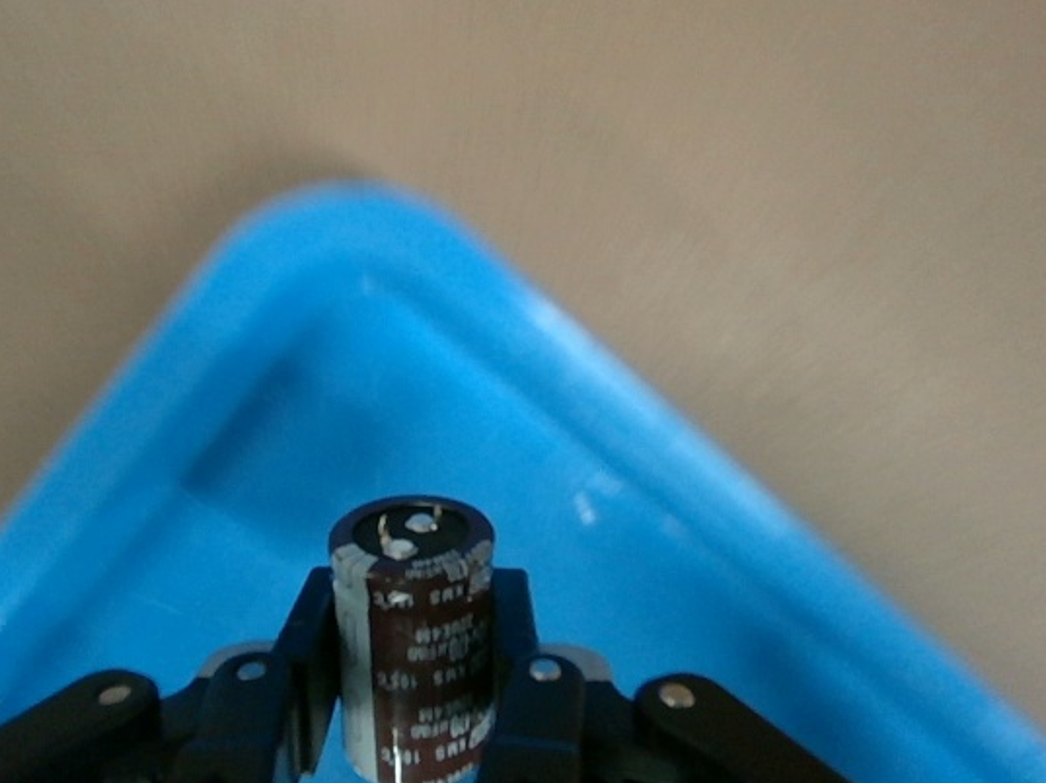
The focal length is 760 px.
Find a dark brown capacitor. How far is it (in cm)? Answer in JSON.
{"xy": [413, 657], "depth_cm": 12.7}
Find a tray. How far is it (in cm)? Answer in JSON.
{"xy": [417, 386], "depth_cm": 19.3}
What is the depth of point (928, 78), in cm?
18.4
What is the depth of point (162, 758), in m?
0.106
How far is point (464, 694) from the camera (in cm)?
13.2
